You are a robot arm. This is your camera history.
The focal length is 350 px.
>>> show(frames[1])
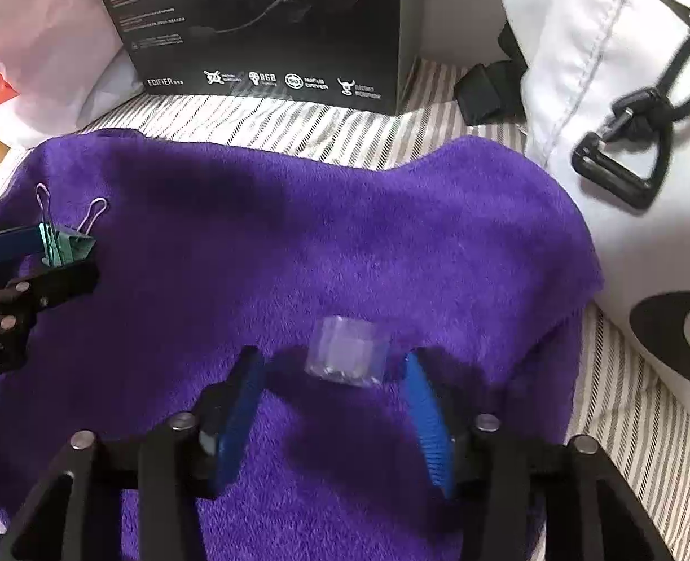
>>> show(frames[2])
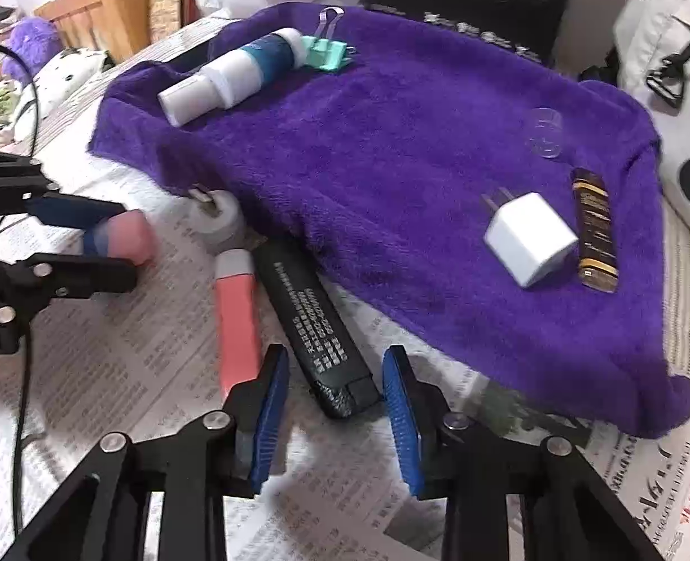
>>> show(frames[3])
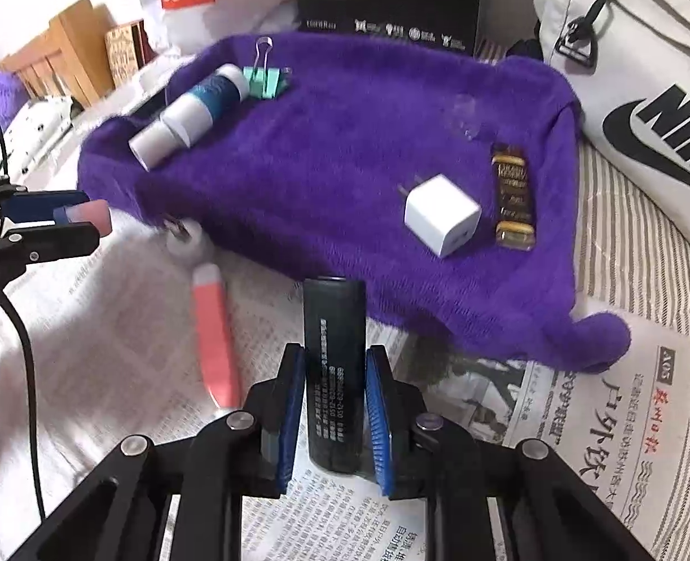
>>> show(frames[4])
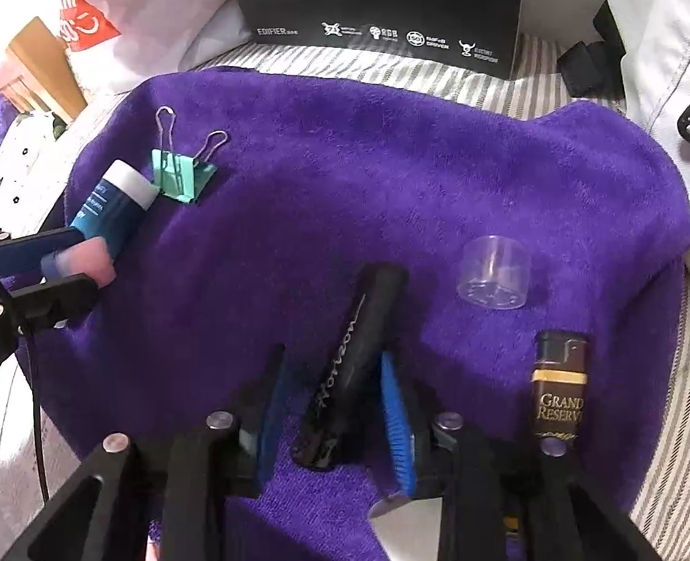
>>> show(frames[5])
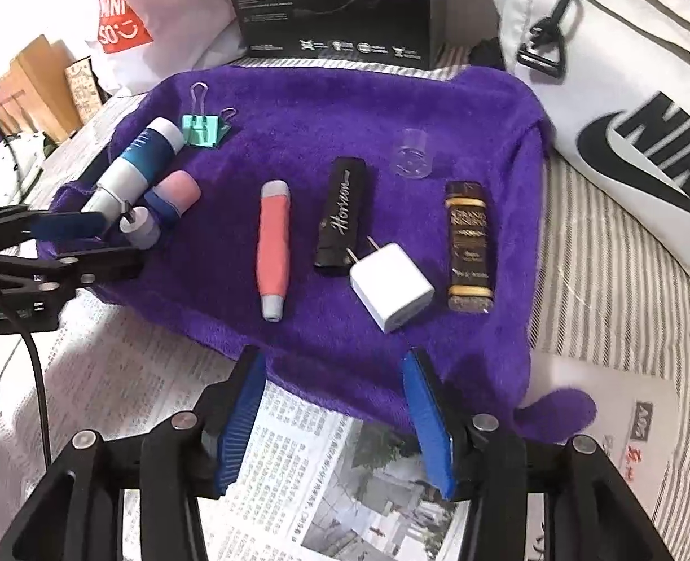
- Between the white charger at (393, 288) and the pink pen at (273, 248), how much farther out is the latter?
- 0.034 m.
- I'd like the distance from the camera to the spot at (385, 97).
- 0.225 m.
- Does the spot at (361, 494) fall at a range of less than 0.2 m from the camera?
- Yep.
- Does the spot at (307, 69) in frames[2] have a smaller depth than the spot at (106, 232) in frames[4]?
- Nope.
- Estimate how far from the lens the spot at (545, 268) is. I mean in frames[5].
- 0.176 m.
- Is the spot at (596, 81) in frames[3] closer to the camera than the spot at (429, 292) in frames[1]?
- Nope.
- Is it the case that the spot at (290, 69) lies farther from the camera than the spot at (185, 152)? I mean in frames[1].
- Yep.
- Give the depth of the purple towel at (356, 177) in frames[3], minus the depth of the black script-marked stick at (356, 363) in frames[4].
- 0.092 m.
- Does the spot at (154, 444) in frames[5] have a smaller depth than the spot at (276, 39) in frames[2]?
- Yep.
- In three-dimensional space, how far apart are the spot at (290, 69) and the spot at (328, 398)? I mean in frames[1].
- 0.183 m.
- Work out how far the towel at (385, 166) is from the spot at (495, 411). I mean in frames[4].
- 0.118 m.
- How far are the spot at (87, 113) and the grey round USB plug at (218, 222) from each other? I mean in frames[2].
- 0.257 m.
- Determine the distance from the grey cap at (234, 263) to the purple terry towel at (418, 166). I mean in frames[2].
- 0.107 m.
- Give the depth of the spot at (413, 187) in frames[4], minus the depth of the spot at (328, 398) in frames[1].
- 0.030 m.
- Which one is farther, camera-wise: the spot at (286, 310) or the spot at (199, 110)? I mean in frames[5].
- The spot at (199, 110).
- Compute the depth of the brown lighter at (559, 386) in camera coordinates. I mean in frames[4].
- 0.103 m.
